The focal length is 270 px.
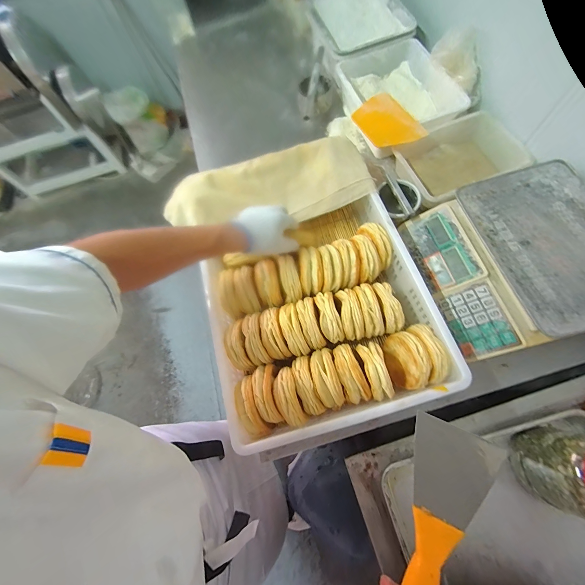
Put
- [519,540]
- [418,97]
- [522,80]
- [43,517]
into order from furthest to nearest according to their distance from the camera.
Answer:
[522,80] > [418,97] > [519,540] > [43,517]

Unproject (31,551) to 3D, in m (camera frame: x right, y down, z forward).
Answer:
(-0.174, 0.173, 0.179)

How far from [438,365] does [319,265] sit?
0.29 m

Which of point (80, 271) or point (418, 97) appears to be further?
point (418, 97)

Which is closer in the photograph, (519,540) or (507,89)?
(519,540)

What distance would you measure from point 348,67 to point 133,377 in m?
1.77

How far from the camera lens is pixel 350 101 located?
843 millimetres

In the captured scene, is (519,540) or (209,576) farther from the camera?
(519,540)

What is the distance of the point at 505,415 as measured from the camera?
0.56m

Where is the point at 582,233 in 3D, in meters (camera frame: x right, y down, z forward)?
(0.577, -0.118, 0.534)

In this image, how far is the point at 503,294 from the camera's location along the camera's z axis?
0.54 m

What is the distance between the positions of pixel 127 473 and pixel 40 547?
7.1 centimetres

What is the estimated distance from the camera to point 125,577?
0.21 meters

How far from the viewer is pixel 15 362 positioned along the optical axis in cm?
22.1

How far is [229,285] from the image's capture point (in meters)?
0.56

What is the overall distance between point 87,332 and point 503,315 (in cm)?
66.5

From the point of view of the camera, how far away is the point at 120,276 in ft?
1.26

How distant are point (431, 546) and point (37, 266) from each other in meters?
0.51

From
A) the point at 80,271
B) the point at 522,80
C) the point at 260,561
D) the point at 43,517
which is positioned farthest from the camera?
the point at 522,80

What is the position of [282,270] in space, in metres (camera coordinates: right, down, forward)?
(-0.020, -0.047, 0.563)

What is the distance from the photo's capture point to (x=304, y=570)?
116.7 cm

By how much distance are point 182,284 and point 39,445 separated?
160.3 cm

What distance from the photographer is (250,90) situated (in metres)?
1.01
